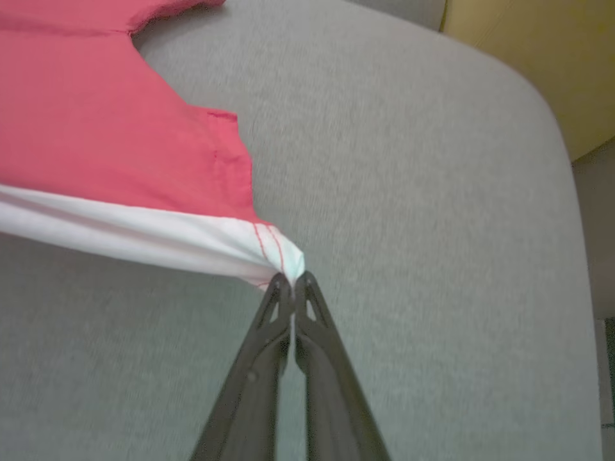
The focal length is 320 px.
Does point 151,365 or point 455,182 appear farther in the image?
point 455,182

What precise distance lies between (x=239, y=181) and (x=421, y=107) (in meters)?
0.200

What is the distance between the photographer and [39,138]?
173mm

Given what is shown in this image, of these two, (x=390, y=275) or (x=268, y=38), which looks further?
(x=268, y=38)

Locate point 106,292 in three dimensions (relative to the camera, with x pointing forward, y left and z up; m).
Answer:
(0.182, 0.122, -0.038)

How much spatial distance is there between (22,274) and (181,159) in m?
0.117

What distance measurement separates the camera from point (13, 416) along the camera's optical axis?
0.495ft

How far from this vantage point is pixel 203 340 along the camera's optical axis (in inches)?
7.39

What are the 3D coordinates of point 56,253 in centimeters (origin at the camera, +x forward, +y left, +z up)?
(18.1, 15.3, -1.3)

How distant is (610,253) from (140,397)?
0.624 meters

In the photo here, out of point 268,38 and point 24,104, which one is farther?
point 268,38

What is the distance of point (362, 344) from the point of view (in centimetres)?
20.8

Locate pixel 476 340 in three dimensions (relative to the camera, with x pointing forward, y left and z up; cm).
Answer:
(23.2, -12.5, -8.1)

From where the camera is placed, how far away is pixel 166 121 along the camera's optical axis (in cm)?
20.9

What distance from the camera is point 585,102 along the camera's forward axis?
1.462 feet

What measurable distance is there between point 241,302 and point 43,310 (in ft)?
0.379

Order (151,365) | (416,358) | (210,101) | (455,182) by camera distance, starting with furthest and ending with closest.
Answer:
(455,182), (210,101), (416,358), (151,365)

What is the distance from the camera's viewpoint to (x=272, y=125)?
25.6cm

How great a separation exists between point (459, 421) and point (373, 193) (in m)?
0.173

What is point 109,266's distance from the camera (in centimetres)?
18.7

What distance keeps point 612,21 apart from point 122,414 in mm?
585

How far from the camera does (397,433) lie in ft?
0.634

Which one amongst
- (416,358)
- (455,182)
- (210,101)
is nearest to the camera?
(416,358)
